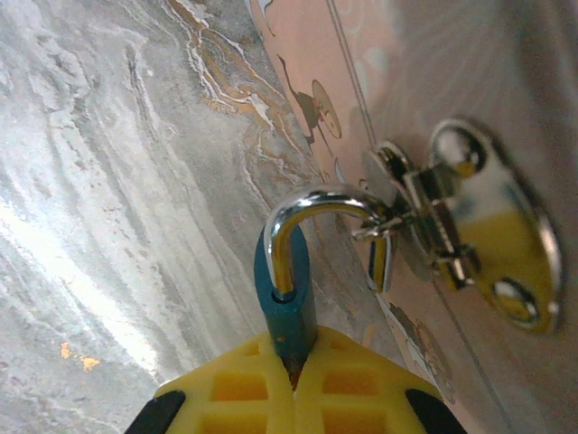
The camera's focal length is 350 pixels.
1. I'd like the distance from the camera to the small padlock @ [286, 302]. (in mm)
69 millimetres
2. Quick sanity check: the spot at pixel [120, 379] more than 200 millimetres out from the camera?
no
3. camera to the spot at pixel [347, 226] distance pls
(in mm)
108 millimetres
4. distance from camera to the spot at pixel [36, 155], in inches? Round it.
4 inches
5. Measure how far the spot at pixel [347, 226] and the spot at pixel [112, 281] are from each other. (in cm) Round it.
7 centimetres
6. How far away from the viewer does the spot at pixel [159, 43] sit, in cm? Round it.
10 centimetres
